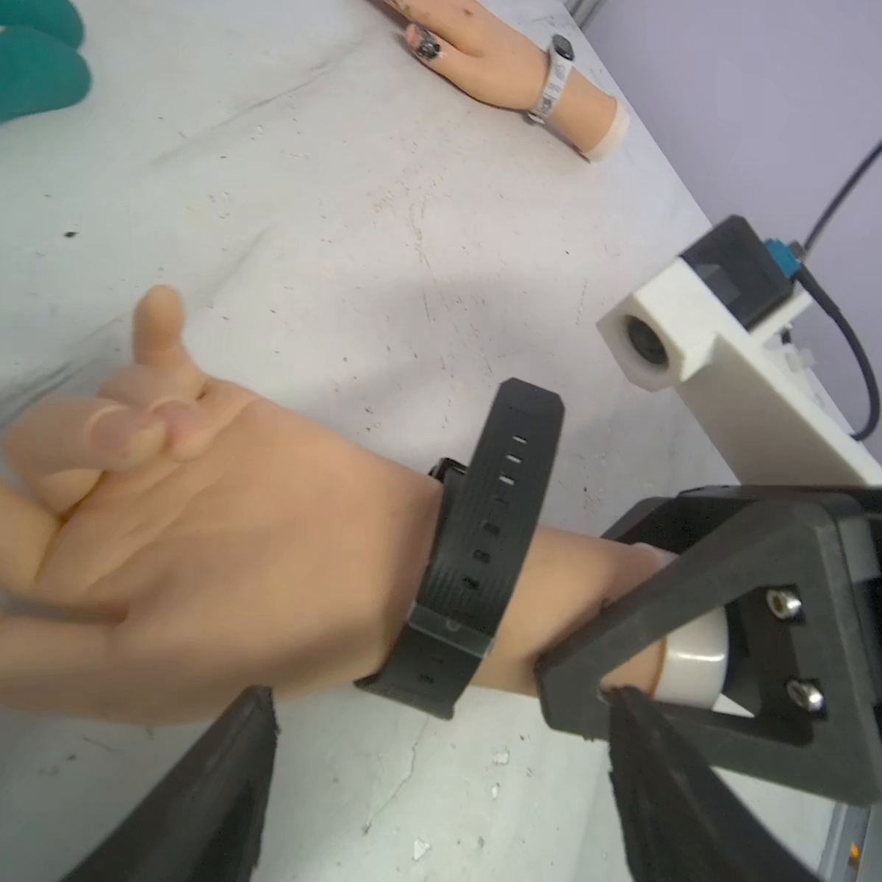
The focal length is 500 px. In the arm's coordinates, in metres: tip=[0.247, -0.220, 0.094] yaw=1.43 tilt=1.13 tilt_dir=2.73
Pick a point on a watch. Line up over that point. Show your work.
Watch: at (491, 503)
Where the gripper would land: (319, 742)
Offset right in the image ≈ 0.011 m
Offset up in the image ≈ 0.044 m
Image right, in the arm's axes = (cos(yaw), sin(yaw)) = (cos(1.43), sin(1.43)) = (0.140, 0.990)
Image up, in the arm's axes = (-sin(yaw), cos(yaw)) = (-0.990, 0.140)
Move = offset right × image right + offset up × image up = 0.011 × (0.140, 0.990) + 0.044 × (-0.990, 0.140) = (-0.042, 0.017) m
Goal = tip + move = (0.247, -0.220) + (-0.042, 0.017) = (0.205, -0.203) m
Distance to move = √((-0.042)² + 0.017²) = 0.045 m
Lined up to begin with (within 0.02 m)? 0.045 ≥ 0.02, so no
